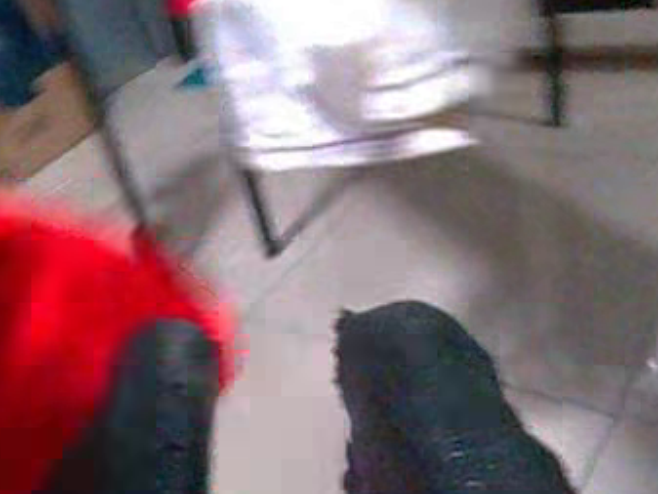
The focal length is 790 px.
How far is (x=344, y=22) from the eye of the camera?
35.9 centimetres

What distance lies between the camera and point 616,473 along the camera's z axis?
2.794 feet

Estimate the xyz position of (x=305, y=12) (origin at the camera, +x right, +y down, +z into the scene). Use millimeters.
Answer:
(-12, -108, 363)

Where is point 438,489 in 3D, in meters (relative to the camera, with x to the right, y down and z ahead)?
(0.009, 0.020, 0.065)

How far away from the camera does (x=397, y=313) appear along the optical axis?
0.093 m

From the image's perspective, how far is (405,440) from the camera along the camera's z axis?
0.073 metres

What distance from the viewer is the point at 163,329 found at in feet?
0.289

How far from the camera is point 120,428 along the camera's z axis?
0.067 m

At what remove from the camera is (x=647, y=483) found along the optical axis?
0.839 meters

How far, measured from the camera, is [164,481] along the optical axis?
0.063m

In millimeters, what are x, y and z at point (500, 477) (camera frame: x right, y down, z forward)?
(14, 19, 65)

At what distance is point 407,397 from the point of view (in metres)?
0.076
